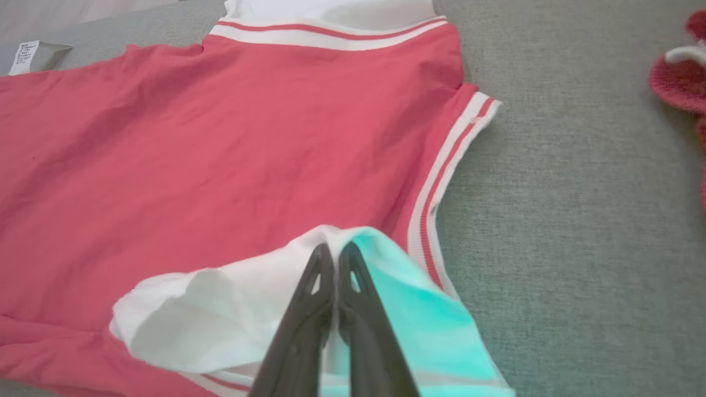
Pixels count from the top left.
Estimate how far the white label seen at (24, 56) lies from the surface at (302, 27) in the physical scene. 31.5 centimeters
Is the white label seen at (24, 56) or is the surface at (354, 183) the farther one from the camera? The white label seen at (24, 56)
which one closer to camera, the surface at (586, 174) or the surface at (443, 15)? The surface at (586, 174)
Please report the distance between the lens and the surface at (302, 27). 20.5 centimeters
Which of the surface at (506, 94) and the surface at (529, 245) is at the greater distance from the camera? The surface at (506, 94)
How far does the surface at (84, 263) lie from the point of view of this shot? 16.4 centimeters
